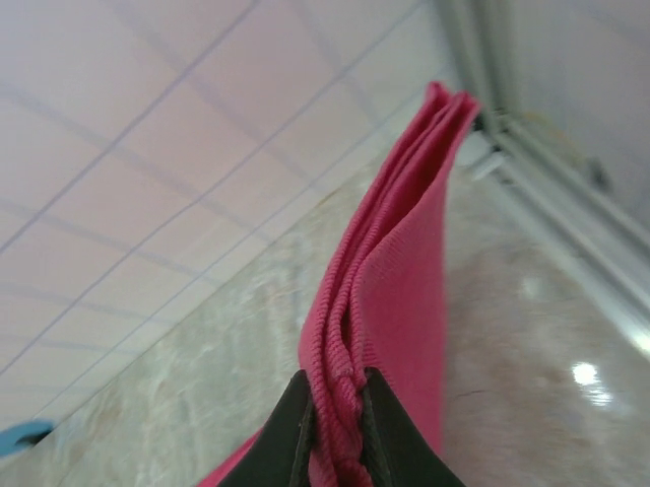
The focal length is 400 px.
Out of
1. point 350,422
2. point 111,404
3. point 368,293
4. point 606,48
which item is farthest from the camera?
point 111,404

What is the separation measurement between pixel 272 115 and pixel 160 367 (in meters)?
0.30

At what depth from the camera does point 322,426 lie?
79 millimetres

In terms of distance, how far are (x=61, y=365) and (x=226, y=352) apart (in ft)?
0.56

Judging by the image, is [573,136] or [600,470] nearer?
[600,470]

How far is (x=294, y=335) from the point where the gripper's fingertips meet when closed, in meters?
0.27

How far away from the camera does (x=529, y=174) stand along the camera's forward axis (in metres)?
0.32

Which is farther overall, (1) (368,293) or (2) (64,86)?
(2) (64,86)

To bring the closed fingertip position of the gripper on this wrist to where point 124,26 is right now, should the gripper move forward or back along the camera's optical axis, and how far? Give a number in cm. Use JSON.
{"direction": "forward", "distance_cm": 10.9}

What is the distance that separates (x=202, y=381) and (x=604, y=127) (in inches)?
15.65

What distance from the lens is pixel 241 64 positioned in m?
0.25

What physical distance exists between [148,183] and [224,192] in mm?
59

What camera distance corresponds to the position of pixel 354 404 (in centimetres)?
8.1

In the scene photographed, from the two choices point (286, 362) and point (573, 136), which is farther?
point (286, 362)

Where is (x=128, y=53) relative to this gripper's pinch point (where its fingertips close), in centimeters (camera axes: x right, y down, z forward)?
(-11.1, -13.9, 11.9)

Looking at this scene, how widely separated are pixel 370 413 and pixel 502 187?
0.29 m

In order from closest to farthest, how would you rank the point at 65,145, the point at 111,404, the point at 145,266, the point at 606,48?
the point at 606,48
the point at 65,145
the point at 145,266
the point at 111,404

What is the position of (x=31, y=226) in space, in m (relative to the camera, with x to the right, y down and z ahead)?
(-0.200, -0.012, 0.266)

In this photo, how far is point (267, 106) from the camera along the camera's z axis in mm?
279

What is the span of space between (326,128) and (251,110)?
0.222ft

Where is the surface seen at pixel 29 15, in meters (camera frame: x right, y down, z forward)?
(-0.139, -0.107, 0.184)

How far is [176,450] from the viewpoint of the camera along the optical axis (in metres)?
0.38

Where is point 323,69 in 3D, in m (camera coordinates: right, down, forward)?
(-0.004, -0.122, 0.277)

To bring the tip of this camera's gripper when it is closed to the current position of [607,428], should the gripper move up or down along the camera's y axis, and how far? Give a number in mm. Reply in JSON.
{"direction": "down", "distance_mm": 76}

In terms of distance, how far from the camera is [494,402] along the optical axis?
27.0 centimetres

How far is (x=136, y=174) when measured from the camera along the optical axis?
273 mm

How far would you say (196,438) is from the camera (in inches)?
14.80
